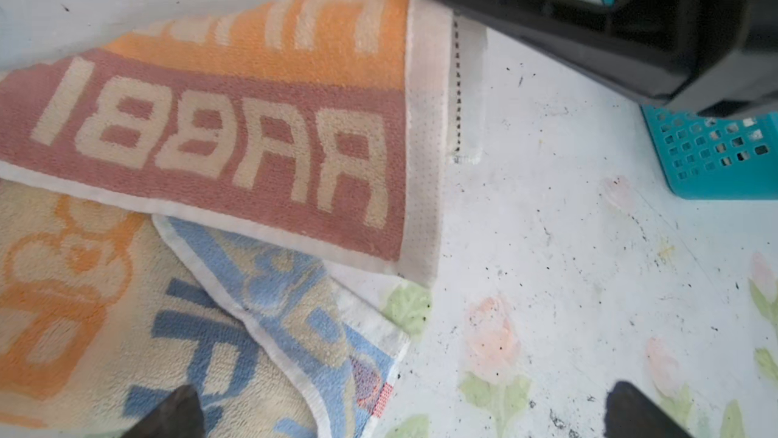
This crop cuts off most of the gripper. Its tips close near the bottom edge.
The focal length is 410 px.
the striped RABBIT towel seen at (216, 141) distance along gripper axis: 11.2 cm
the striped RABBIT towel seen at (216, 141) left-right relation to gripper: left
